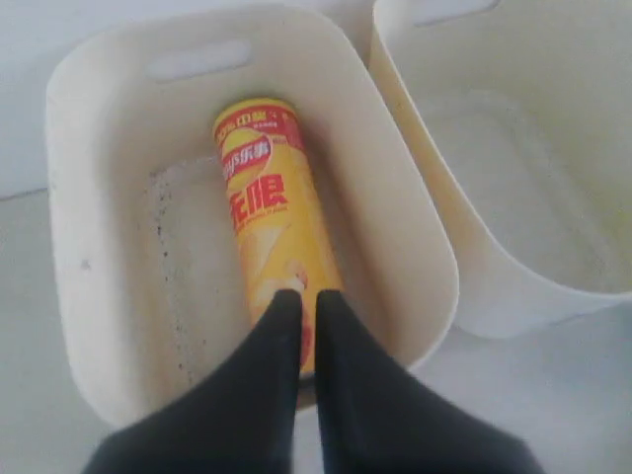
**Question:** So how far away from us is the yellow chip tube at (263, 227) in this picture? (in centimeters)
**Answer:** 33.0 centimeters

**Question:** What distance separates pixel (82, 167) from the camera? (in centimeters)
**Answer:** 29.1 centimeters

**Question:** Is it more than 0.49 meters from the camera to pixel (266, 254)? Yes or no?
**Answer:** no

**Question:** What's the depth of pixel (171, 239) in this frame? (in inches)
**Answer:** 15.6 inches

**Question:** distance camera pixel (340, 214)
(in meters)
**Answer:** 0.399 meters

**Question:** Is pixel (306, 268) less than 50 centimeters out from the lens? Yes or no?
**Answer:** yes

